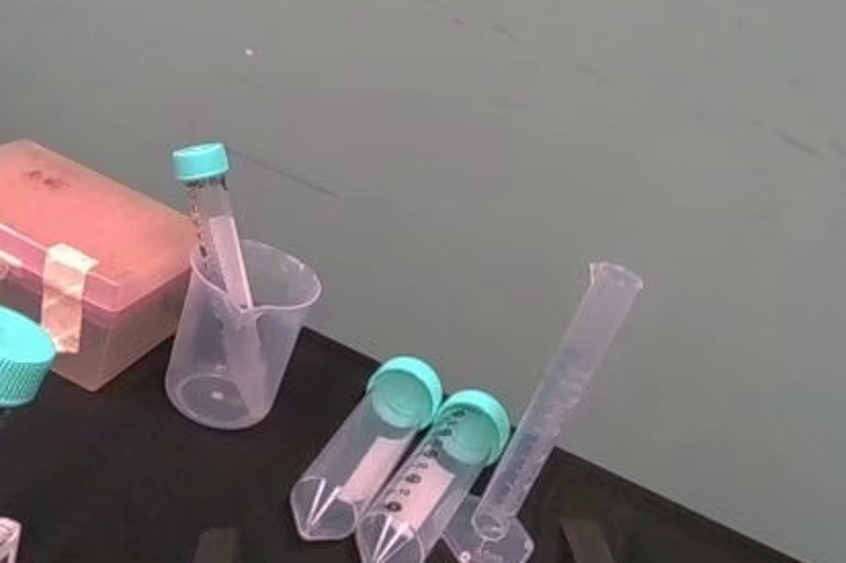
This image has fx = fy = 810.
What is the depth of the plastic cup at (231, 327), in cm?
35.8
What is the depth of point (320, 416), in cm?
38.2
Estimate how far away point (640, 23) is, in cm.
58.0
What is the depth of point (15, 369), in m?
0.157
